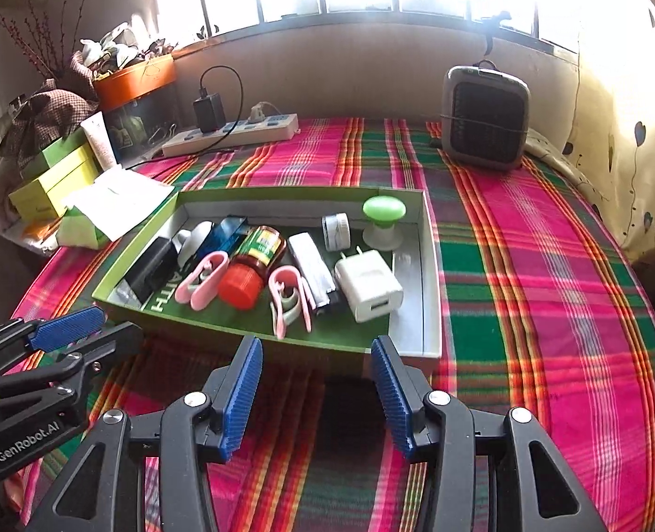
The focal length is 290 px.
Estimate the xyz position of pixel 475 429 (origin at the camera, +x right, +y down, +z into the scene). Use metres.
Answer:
(0.044, 0.047, 0.066)

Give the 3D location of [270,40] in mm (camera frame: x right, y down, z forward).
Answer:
(-113, -477, 461)

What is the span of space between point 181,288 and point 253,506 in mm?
155

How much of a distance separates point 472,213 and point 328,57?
17.17 inches

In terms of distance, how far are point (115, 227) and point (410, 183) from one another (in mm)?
342

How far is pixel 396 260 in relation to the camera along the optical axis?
21.9cm

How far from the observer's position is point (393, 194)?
23.1 cm

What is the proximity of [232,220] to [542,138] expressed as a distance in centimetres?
56.1

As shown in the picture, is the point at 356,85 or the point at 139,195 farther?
the point at 356,85

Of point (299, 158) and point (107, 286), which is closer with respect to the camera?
point (107, 286)

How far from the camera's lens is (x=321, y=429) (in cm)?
13.8

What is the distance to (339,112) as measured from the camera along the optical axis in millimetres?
533

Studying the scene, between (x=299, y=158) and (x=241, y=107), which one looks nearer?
(x=299, y=158)

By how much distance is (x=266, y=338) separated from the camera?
14.0 cm

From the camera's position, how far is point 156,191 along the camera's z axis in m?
0.332

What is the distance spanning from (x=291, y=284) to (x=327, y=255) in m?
0.046

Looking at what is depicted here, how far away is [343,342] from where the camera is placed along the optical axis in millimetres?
173

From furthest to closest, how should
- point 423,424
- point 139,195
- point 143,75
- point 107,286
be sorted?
point 143,75 → point 139,195 → point 107,286 → point 423,424

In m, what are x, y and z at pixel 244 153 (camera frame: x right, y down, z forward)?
(-0.127, -0.176, 0.411)

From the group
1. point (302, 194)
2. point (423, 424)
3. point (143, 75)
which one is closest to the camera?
point (423, 424)

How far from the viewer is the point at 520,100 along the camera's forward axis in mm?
250

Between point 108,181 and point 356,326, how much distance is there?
382mm

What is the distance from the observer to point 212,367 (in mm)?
167
